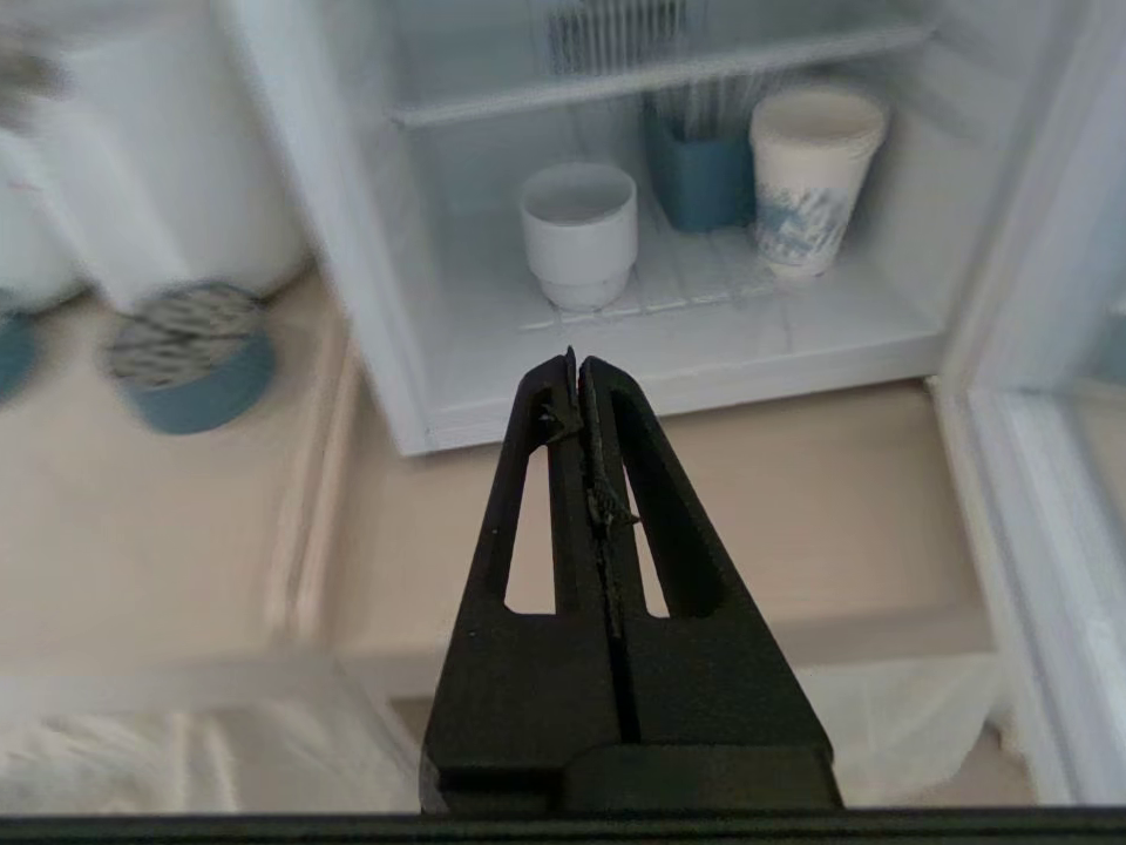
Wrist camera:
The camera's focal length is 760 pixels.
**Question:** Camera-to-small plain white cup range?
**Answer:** About 45.0 centimeters.

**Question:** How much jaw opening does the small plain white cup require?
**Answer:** About 6.9 centimeters.

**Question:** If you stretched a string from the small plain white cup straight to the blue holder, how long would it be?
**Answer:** About 10.6 centimeters.

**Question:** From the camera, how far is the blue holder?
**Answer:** About 49.4 centimeters.

